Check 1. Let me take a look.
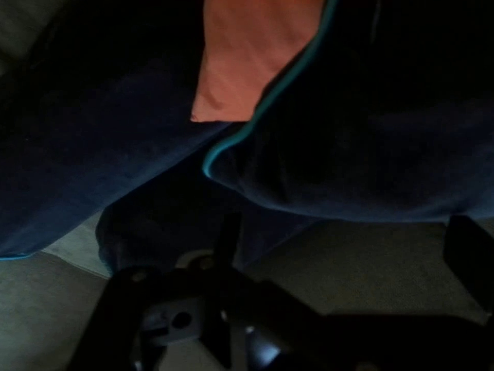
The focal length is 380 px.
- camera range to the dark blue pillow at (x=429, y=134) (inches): 4.8
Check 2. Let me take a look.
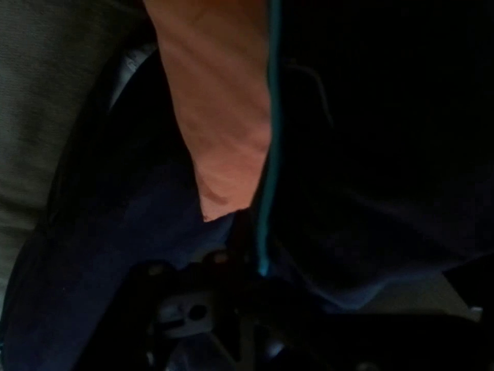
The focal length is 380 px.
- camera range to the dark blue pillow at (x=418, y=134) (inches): 4.2
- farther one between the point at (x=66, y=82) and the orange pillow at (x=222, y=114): point at (x=66, y=82)
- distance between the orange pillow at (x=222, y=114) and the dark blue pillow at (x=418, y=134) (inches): 5.9
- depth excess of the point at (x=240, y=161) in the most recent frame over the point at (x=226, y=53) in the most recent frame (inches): 1.6
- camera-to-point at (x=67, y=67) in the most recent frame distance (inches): 14.9
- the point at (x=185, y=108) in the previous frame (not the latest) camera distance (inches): 13.6
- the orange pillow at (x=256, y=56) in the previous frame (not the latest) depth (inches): 10.2
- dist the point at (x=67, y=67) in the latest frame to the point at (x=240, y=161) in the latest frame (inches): 9.1
